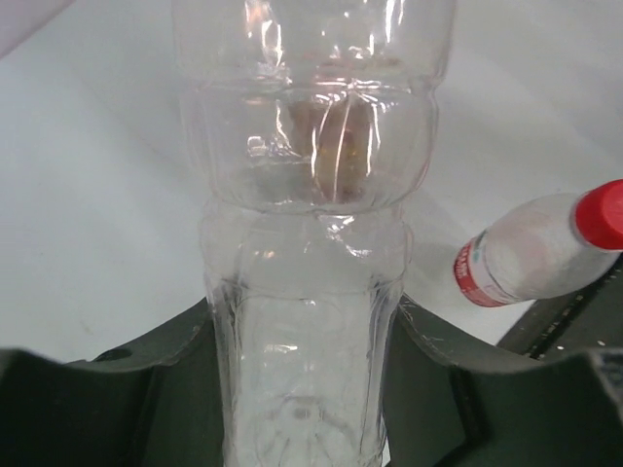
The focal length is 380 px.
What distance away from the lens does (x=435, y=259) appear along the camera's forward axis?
399 mm

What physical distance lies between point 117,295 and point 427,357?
1.385 ft

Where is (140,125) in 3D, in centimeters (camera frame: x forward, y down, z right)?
(47.5, -13.9, -21.9)

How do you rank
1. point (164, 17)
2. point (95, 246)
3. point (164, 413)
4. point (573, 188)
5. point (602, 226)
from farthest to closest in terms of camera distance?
1. point (164, 17)
2. point (95, 246)
3. point (573, 188)
4. point (602, 226)
5. point (164, 413)

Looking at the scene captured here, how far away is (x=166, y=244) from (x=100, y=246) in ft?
0.26

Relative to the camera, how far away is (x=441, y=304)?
38.8 centimetres

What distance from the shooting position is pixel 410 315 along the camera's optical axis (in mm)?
101

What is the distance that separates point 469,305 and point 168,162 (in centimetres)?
37.7

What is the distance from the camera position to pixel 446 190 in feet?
1.37

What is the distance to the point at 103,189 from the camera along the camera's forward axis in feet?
1.50

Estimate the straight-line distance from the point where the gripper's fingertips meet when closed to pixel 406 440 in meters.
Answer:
0.07

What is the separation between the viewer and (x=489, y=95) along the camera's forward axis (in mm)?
440

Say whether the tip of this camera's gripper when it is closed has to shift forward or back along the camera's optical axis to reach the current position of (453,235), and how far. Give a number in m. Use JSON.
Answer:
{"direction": "forward", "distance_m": 0.254}

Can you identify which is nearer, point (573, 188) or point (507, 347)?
point (507, 347)

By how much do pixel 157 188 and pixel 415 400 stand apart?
42.9 cm

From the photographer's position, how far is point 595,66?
438 mm

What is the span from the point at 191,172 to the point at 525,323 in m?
0.40

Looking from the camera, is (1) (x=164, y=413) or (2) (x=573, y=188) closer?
(1) (x=164, y=413)

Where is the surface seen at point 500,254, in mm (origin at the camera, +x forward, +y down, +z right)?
(254, 12, 125)

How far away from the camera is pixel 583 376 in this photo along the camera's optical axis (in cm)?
3.8

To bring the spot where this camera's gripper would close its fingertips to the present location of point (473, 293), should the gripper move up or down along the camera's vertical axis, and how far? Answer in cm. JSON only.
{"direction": "down", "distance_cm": 3.1}

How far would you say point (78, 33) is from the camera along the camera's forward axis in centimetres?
52.1

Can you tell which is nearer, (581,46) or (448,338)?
(448,338)

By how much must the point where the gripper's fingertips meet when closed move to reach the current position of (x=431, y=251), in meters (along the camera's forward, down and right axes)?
(0.252, -0.002, 0.125)

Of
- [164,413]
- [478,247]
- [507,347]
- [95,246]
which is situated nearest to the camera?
[164,413]

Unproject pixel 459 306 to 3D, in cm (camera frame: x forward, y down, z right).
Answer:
(38.5, 7.2, 14.7)

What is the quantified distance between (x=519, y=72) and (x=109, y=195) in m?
0.51
